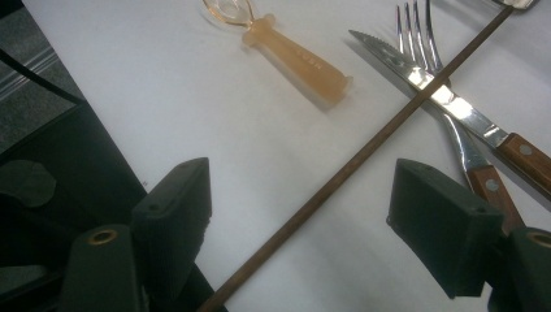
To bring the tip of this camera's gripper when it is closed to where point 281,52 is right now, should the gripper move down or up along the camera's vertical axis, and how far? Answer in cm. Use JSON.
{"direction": "up", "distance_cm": 7.2}

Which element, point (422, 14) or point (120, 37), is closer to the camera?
point (422, 14)

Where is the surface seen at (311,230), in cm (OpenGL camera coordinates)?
(1.9, -4.0, -15.0)

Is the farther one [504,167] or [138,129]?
[138,129]

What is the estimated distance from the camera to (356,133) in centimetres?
16.5

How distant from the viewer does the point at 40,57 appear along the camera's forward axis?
42.42 inches

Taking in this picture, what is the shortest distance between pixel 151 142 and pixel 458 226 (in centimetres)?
16.7

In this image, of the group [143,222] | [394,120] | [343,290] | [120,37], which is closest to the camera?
[143,222]

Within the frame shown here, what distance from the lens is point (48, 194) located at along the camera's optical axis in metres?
0.243

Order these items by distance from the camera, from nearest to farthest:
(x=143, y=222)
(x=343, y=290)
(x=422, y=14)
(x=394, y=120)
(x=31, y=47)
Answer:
1. (x=143, y=222)
2. (x=343, y=290)
3. (x=394, y=120)
4. (x=422, y=14)
5. (x=31, y=47)

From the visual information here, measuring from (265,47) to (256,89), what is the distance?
0.101 ft

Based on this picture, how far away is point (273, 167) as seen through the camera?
0.538ft

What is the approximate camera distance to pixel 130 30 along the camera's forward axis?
213 mm

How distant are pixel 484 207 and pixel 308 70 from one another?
0.121 m

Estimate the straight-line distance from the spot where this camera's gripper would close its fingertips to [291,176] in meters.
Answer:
0.049

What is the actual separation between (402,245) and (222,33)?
0.178m

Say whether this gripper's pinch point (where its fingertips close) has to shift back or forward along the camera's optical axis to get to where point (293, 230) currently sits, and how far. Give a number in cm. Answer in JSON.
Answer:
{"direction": "forward", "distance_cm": 3.8}

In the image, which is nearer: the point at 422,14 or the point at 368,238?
the point at 368,238

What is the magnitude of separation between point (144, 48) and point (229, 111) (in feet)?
0.285

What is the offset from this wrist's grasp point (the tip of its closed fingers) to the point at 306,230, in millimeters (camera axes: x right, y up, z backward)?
(8, -33, -38)

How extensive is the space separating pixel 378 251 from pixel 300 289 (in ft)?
0.144

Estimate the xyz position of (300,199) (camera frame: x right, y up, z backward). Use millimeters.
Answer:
(14, -24, -156)

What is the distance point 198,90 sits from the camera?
188 mm

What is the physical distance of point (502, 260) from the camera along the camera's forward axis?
6.2cm

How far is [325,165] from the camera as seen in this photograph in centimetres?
16.1

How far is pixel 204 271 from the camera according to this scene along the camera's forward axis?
0.488 ft

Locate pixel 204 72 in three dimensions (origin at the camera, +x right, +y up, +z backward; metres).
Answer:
(-0.048, 0.057, -0.192)
